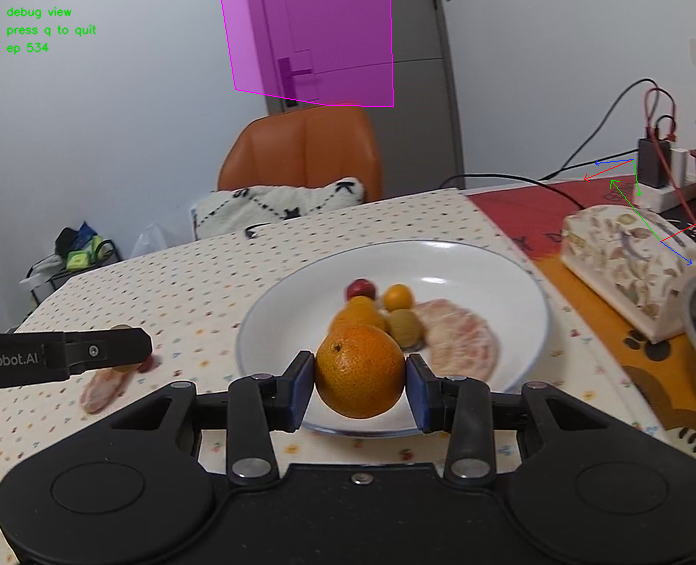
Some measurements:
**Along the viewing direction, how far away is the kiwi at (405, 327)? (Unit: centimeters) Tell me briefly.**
About 24.1 centimeters from the camera.

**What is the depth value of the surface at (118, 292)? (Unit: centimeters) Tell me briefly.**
Somewhere near 45.4 centimeters.

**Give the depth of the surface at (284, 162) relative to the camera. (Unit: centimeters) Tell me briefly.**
Around 97.1 centimeters.

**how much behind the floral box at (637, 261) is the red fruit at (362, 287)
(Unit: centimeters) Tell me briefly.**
Something like 8.6 centimeters.

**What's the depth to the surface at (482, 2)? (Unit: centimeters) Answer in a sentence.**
It's 101.7 centimeters away.

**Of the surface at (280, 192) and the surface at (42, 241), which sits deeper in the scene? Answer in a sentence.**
The surface at (42, 241) sits farther back.

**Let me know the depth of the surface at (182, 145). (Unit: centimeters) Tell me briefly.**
About 157.7 centimeters from the camera.

